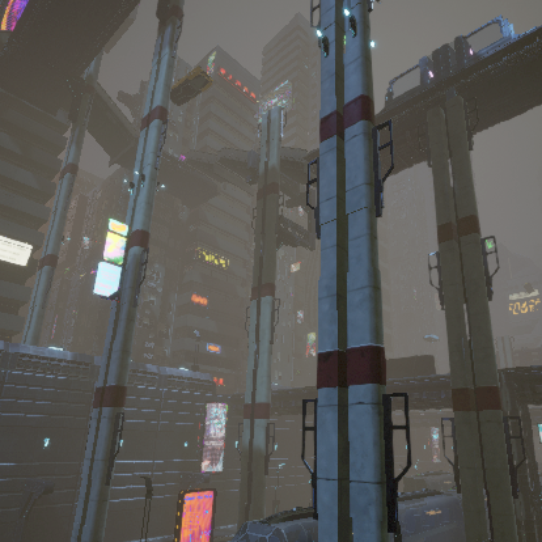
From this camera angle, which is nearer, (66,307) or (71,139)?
(71,139)

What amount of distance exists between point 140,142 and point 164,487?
90.4 feet

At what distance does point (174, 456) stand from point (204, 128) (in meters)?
46.7

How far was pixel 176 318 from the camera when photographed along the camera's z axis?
180ft

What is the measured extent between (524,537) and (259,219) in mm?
28335

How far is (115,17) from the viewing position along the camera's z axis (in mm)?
38314

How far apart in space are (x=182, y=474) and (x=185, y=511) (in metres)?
3.34

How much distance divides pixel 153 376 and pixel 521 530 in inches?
1179

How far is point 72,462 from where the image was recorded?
31154 millimetres

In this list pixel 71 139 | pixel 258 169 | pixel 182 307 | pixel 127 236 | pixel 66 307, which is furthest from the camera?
pixel 66 307

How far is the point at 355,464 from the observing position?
35.2 feet

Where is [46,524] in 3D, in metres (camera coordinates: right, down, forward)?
(-15.45, 17.64, 29.13)

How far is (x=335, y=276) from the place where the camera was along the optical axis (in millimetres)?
13324

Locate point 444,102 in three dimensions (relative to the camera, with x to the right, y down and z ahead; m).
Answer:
(11.63, -11.10, 27.96)

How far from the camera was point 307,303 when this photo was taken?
252 feet

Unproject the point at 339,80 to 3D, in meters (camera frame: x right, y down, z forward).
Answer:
(2.73, -7.28, 16.65)

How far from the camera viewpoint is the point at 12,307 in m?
43.2

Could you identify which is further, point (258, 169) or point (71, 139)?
point (71, 139)

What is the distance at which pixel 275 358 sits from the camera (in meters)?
66.0

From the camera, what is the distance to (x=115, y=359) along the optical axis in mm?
22604

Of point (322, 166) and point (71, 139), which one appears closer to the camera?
point (322, 166)

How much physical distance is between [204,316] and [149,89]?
30.6m

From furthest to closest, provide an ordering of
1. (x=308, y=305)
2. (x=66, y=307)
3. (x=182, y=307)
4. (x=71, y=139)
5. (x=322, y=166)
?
(x=308, y=305) → (x=66, y=307) → (x=182, y=307) → (x=71, y=139) → (x=322, y=166)
